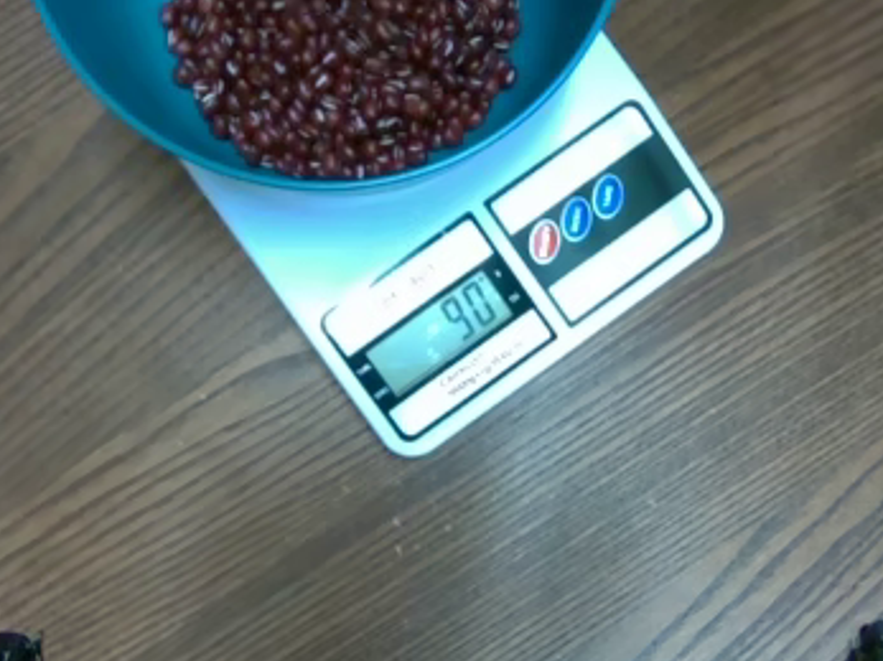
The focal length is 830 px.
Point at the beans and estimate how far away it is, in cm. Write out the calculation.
Pixel: (347, 47)
Edges: (174, 55), (510, 55)
Size in pixels = 510 − 174 = 336 px
Actual size ≈ 11.2 cm
Depth = focal length × actual size ÷ size in pixels = 830 × 11.2 ÷ 336 = 27.7 cm
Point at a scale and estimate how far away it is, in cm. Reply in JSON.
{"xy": [525, 288], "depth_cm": 30.2}
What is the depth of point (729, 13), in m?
0.33
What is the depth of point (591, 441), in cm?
31.8
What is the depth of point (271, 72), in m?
0.27
